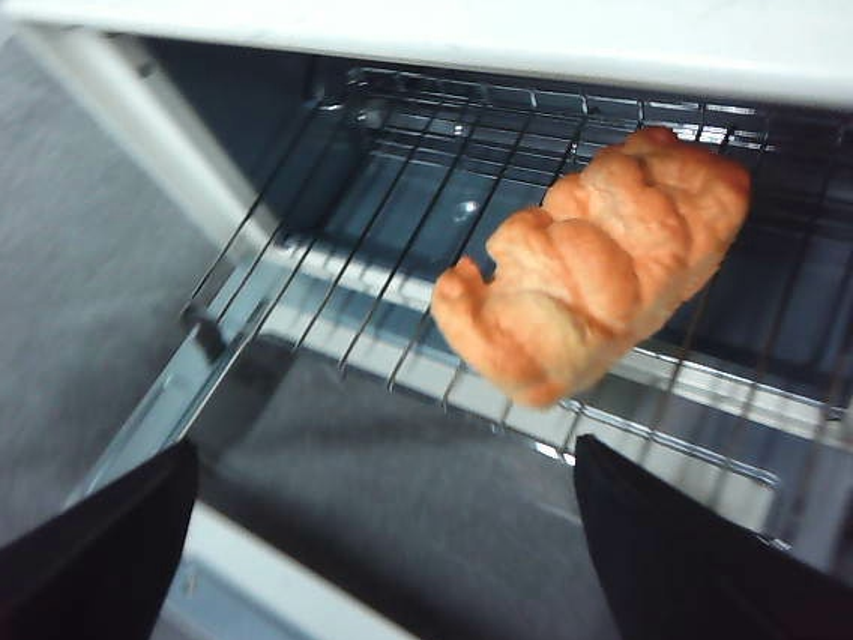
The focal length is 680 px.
Centering the claw on the bread near column 599, row 263 means moving it sixty-one millimetres right and ten millimetres up.
The axial distance from the jaws to the bread near column 599, row 263 is eighty-two millimetres.
